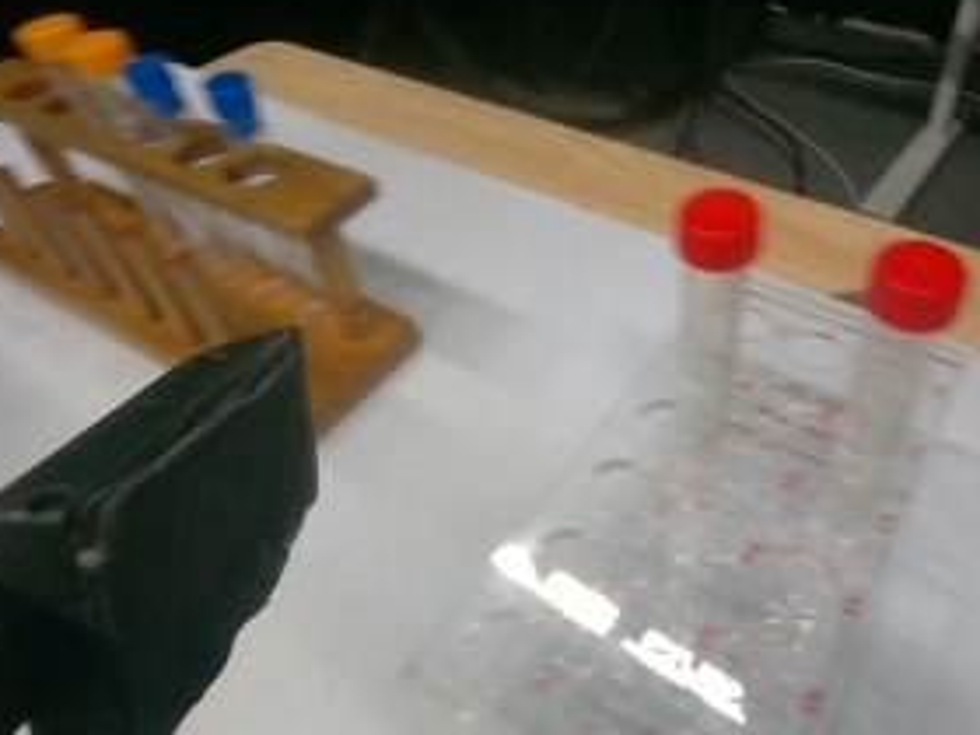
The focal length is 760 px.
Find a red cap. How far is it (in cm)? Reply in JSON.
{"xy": [918, 288], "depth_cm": 15.9}
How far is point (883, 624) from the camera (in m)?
0.235
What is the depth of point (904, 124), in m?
1.665
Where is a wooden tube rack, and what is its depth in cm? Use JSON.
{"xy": [169, 285], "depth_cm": 29.7}
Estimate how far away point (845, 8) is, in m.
2.008
